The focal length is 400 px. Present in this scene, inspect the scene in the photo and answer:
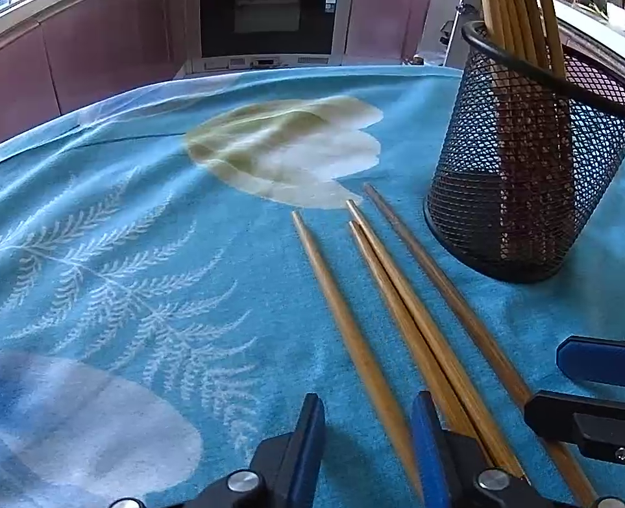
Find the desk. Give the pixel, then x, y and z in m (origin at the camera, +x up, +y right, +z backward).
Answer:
(102, 275), at (-0.007, -0.095, -0.163)

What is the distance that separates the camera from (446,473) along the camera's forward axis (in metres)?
0.07

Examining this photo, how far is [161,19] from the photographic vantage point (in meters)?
1.61

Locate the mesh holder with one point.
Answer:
(537, 158)

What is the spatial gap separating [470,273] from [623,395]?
3.55 inches

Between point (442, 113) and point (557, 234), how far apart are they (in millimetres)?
156

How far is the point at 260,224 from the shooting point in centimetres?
18.6

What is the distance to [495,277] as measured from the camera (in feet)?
0.55

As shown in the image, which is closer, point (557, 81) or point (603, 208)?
point (557, 81)

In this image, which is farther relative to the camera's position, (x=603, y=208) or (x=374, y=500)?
(x=603, y=208)

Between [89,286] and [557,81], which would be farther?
[89,286]

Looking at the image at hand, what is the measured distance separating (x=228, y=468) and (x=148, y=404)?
3.7 centimetres

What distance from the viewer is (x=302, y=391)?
0.13 meters

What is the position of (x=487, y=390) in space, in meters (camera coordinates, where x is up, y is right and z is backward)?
(-0.049, 0.064, -0.130)

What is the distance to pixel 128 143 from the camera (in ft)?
0.77

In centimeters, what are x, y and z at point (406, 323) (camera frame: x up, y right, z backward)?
(-2.6, 3.6, -14.8)

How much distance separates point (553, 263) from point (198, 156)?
0.650 ft

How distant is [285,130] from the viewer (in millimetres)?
243

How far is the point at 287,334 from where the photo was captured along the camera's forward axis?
0.15 meters
